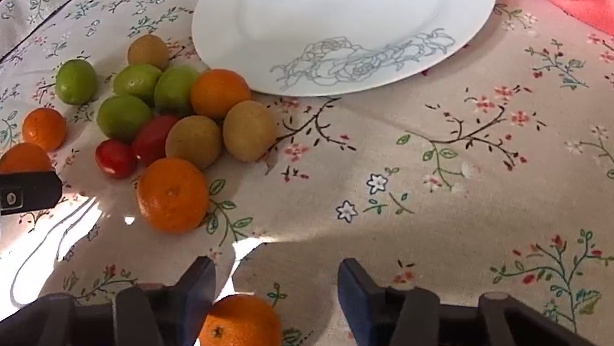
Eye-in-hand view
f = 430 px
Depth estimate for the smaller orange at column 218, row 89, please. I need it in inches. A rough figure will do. 8in.
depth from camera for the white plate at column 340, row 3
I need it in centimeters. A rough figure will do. 27cm.
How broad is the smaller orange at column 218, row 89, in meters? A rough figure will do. 0.03m.
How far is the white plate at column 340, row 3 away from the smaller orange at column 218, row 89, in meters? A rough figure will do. 0.11m.
